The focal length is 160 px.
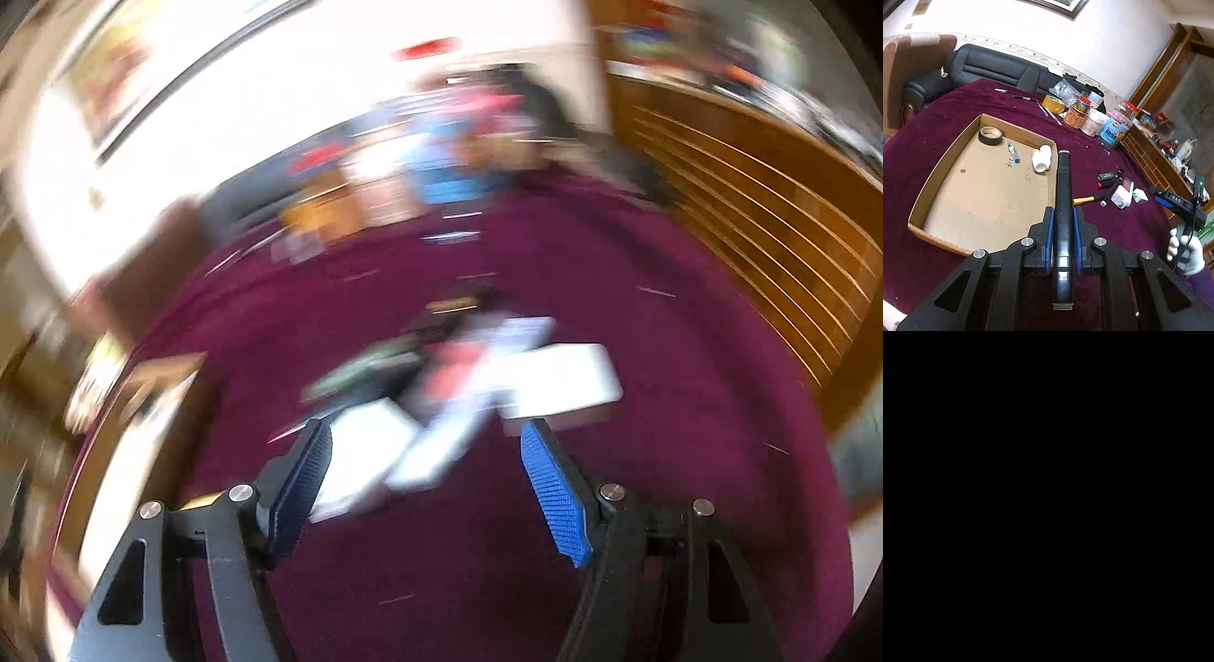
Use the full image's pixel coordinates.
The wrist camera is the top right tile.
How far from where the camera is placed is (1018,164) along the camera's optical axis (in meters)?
0.323

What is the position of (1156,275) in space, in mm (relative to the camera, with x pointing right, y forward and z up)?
(47, 44, -49)

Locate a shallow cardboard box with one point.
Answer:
(933, 178)

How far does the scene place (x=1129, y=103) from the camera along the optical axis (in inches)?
22.04

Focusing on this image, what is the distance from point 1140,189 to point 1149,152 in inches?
32.92

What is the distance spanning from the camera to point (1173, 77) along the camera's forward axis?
109.0 centimetres

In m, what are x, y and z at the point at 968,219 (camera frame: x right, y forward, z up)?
(-0.115, 0.192, -0.075)

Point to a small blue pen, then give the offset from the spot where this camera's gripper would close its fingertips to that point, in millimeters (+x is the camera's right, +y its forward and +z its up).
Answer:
(1012, 152), offset (-89, 207, 69)

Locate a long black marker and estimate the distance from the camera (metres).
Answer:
[1064, 203], 0.122 metres

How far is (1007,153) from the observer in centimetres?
33.4

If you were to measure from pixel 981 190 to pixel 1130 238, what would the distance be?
339mm

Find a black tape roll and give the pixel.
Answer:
[991, 135]

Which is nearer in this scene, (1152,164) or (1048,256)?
(1048,256)

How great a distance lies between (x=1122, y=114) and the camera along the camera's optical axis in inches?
23.08

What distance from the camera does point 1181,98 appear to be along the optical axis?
1.061 metres

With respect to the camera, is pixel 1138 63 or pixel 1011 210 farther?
pixel 1138 63

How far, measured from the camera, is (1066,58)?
1.465 meters

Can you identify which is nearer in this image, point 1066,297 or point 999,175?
point 1066,297

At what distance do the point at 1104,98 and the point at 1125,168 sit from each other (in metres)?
1.559

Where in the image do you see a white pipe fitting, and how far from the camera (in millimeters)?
(1041, 158), 334 millimeters

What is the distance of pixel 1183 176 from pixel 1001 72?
1.827 metres

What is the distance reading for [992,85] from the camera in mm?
627

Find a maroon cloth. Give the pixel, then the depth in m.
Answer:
(1124, 229), 0.322 m
